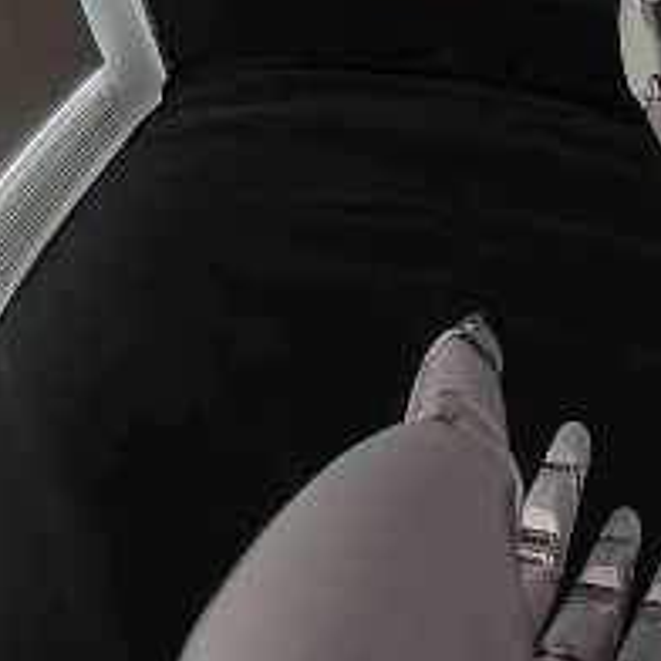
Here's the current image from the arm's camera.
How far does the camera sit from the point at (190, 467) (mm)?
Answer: 621 millimeters
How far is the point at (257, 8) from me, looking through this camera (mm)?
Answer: 918 millimeters
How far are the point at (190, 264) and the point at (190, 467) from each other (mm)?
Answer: 302 millimeters
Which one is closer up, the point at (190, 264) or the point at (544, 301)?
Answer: the point at (544, 301)
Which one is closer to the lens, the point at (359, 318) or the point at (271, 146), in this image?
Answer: the point at (359, 318)
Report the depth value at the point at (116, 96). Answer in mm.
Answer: 969 millimeters
